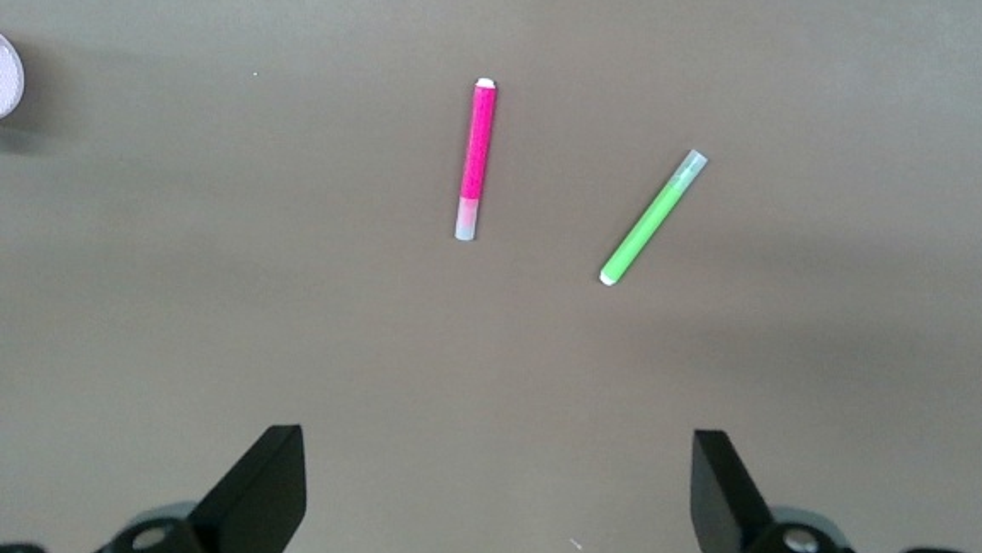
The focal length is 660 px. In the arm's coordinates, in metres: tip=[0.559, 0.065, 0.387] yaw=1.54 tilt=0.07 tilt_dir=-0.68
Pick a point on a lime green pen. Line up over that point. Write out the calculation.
Lime green pen: at (652, 220)
Spot straight below the gripper: (550, 198)
Error right in the image ≈ 0.085 m
Error up in the image ≈ -0.017 m
Image right, in the arm's axes = (cos(yaw), sin(yaw)) = (cos(1.54), sin(1.54)) = (0.031, 1.000)
Image up, in the arm's axes = (-sin(yaw), cos(yaw)) = (-1.000, 0.031)
Move = error right × image right + error up × image up = 0.085 × (0.031, 1.000) + (-0.017) × (-1.000, 0.031) = (0.020, 0.084) m
New position = tip + move = (0.559, 0.065) + (0.020, 0.084) = (0.579, 0.149) m
Distance to move = √(0.020² + 0.084²) = 0.086 m
Lined up already (within 0.02 m)? 0.086 ≥ 0.02, so no
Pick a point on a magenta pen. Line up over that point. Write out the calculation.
Magenta pen: at (477, 160)
Spot straight below the gripper: (550, 198)
Error right in the image ≈ -0.058 m
Error up in the image ≈ 0.033 m
Image right, in the arm's axes = (cos(yaw), sin(yaw)) = (cos(1.54), sin(1.54)) = (0.031, 1.000)
Image up, in the arm's axes = (-sin(yaw), cos(yaw)) = (-1.000, 0.031)
Move = error right × image right + error up × image up = -0.058 × (0.031, 1.000) + 0.033 × (-1.000, 0.031) = (-0.035, -0.057) m
New position = tip + move = (0.559, 0.065) + (-0.035, -0.057) = (0.524, 0.008) m
Distance to move = √((-0.035)² + (-0.057)²) = 0.067 m
Lined up already (within 0.02 m)? 0.067 ≥ 0.02, so no
